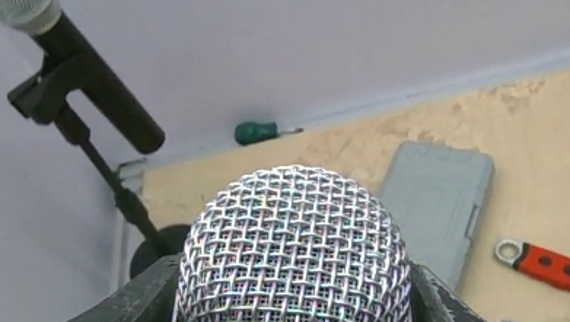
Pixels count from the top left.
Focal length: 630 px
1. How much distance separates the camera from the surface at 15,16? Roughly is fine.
51 centimeters, roughly.
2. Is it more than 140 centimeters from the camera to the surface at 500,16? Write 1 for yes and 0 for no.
0
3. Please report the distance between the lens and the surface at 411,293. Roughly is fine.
Somewhere near 12 centimeters.
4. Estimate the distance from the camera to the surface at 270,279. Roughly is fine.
Depth: 12 centimeters.
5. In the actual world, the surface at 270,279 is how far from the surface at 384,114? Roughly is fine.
Roughly 76 centimeters in a straight line.
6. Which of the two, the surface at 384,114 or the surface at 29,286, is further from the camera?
The surface at 384,114, I'd say.
